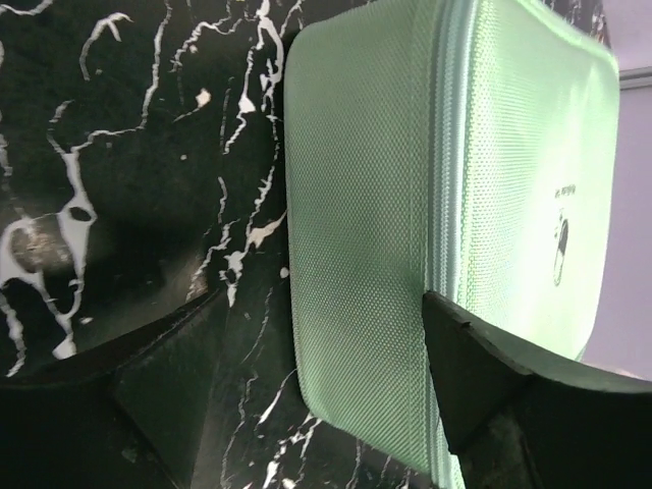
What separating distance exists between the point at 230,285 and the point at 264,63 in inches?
4.05

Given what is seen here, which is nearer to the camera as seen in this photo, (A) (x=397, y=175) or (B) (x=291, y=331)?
(A) (x=397, y=175)

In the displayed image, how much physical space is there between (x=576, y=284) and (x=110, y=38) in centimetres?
29.2

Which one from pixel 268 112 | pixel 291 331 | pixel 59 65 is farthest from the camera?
pixel 291 331

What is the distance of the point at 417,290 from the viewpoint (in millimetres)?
152

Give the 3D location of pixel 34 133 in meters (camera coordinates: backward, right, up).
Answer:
(-0.123, -0.092, 0.036)

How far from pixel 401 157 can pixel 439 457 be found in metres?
0.123

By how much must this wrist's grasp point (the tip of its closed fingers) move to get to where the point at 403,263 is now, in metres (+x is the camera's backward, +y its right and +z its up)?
(-0.004, 0.031, 0.013)

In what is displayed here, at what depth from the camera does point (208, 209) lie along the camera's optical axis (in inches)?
6.68

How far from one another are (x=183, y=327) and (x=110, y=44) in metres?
0.103

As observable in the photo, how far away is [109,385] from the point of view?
70 millimetres

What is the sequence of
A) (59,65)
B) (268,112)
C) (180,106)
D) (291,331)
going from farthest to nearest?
1. (291,331)
2. (268,112)
3. (180,106)
4. (59,65)

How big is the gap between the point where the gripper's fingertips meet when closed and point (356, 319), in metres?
0.033

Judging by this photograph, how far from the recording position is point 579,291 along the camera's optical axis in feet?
0.898

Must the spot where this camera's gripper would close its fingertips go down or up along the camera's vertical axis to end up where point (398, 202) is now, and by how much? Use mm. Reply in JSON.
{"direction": "up", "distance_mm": 37}

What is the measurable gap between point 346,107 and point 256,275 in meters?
0.088

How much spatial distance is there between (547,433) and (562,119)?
0.629ft

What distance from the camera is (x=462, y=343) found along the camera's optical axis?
0.105 metres

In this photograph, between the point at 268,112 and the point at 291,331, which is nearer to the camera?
the point at 268,112

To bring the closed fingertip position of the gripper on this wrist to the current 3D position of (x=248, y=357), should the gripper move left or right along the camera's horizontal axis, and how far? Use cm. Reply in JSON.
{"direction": "left", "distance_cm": 3.7}

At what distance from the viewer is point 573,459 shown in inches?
2.42

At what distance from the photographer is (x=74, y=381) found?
2.49 inches

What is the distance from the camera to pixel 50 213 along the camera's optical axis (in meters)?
0.128

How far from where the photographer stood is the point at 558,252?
0.226 m

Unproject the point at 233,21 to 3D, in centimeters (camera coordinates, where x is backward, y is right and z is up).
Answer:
(-16.7, -4.0, 9.6)

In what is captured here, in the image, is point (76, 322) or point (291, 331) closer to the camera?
point (76, 322)

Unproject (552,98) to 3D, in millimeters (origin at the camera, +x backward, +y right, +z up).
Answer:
(-190, 109, 72)
